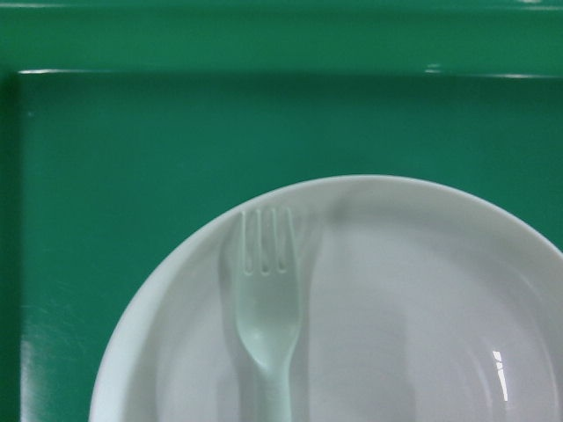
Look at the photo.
Estimate the real-world distance between the spot at x=259, y=120 and the spot at x=398, y=37. Roughly is fine.
Answer: 2 inches
how far the spot at x=536, y=63 from the spot at x=334, y=213
Roughly is fine.
Answer: 4 inches
I need to know if the spot at x=536, y=63 is closer than 3 inches to the camera.
Answer: No
In this picture, how far from the camera is the spot at x=259, y=120? Roughly is fine.
Answer: 6 inches
Work out how far the spot at x=238, y=192 is from the spot at x=480, y=216. Roughly is fine.
Answer: 4 inches
depth of the spot at x=238, y=192
Roughly is fine.
Answer: 6 inches
Estimate how far from the lens the spot at x=480, y=216 is. Roughly is fine.
Answer: 6 inches
